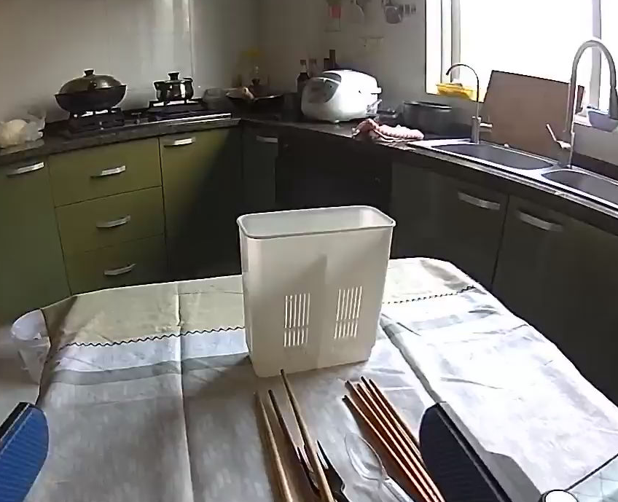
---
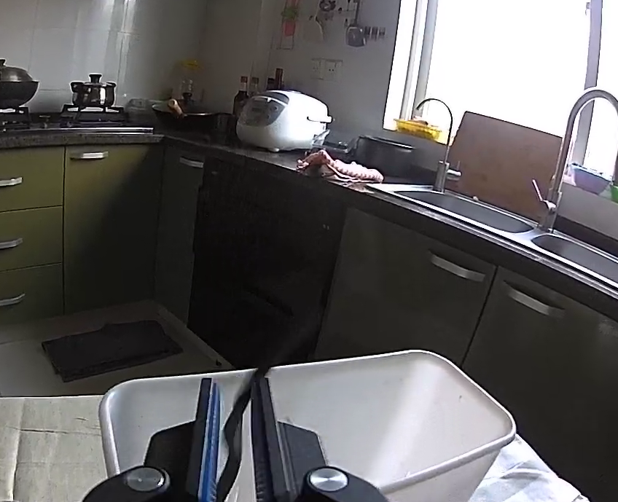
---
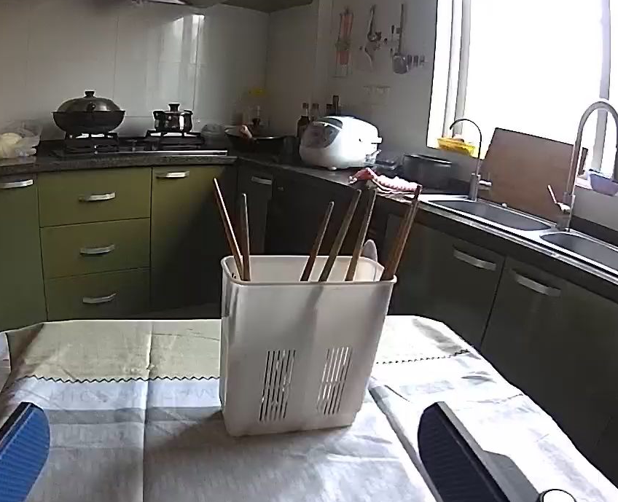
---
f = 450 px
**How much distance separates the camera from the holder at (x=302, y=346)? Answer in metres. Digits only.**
0.37

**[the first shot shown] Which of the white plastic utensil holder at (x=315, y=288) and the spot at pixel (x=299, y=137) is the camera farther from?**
spot at pixel (x=299, y=137)

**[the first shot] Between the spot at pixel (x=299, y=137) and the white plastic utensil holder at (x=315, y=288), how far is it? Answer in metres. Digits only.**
1.31

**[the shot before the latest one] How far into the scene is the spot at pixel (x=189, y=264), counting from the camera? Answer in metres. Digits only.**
1.60

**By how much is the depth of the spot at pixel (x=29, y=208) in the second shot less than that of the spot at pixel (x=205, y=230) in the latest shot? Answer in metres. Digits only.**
0.64

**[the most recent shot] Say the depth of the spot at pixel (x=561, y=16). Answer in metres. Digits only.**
1.37

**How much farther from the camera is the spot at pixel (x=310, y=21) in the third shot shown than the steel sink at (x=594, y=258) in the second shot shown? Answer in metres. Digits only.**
1.13

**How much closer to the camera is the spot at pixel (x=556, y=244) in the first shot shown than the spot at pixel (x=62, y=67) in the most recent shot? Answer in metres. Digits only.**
0.85

